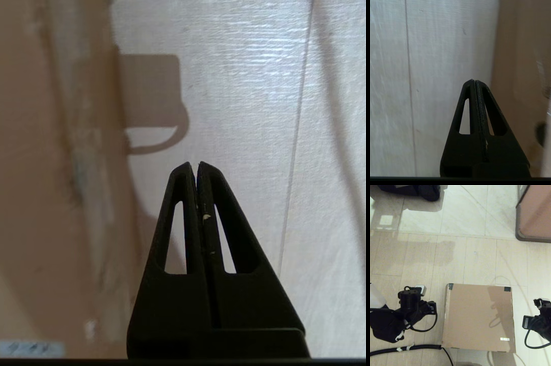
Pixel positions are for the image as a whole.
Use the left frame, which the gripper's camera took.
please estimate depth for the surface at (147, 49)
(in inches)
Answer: That's 10.0 in.
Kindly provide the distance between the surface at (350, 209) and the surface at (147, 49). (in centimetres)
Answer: About 23.5 cm, straight-line.
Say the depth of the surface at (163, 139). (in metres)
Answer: Its depth is about 0.270 m.
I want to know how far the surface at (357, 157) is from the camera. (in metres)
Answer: It's about 0.300 m away.
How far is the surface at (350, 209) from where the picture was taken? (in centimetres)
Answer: The surface at (350, 209) sits about 31.7 cm away.
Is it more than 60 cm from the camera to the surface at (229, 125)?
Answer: no
